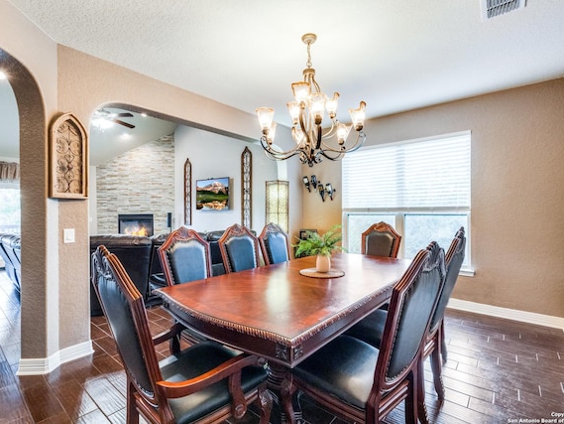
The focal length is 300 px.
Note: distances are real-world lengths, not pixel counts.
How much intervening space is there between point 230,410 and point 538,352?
290 cm

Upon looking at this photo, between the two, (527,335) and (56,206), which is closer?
(56,206)

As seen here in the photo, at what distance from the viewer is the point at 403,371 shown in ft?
4.62

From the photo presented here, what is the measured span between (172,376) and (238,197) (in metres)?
5.21

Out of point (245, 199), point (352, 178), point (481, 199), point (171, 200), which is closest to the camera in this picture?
point (481, 199)

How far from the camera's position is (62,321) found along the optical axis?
99.4 inches

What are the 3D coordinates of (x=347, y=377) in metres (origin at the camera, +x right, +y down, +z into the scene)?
(0.31, 0.78, 1.43)

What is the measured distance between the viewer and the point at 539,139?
3.43m

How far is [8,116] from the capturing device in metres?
4.98

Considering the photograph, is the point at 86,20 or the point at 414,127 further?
the point at 414,127

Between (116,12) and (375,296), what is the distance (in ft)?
8.60

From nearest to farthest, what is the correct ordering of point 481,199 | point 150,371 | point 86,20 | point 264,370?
point 150,371 → point 264,370 → point 86,20 → point 481,199

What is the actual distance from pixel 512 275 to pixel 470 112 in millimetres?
2039

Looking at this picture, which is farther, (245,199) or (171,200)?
(171,200)

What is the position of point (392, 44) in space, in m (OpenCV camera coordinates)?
(0.93, -1.42, 2.58)

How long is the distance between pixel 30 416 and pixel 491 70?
4728mm

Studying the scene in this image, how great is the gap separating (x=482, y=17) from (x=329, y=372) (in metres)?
2.62

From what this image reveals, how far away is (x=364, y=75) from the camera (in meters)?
3.19

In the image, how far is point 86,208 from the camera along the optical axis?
2.69 m

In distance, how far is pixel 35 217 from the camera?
2370 millimetres

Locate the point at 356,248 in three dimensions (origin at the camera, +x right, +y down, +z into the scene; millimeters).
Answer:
(1191, 589, 4887)

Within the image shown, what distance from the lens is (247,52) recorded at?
2.68m

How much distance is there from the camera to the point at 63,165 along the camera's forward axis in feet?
8.17
